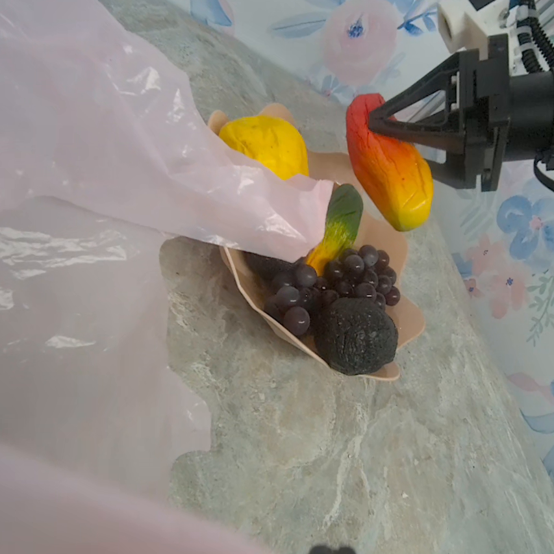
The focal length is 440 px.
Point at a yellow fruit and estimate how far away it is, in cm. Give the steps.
Position in the image: (267, 139)
Endpoints: (235, 120), (308, 164)
Size in the image = sqrt((308 - 235)^2 + (164 - 120)^2) = 85 px
True size ≈ 6.1 cm
Distance from the camera = focal length * true size / size in the image = 440 * 6.1 / 85 = 31.6 cm
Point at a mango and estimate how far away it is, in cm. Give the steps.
Position in the image: (388, 166)
Endpoints: (348, 106), (425, 220)
Size in the image = sqrt((425 - 348)^2 + (220 - 106)^2) = 138 px
True size ≈ 10.9 cm
Distance from the camera = focal length * true size / size in the image = 440 * 10.9 / 138 = 34.8 cm
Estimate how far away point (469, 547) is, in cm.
45.4
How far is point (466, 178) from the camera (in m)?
0.355
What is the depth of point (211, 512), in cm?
27.3
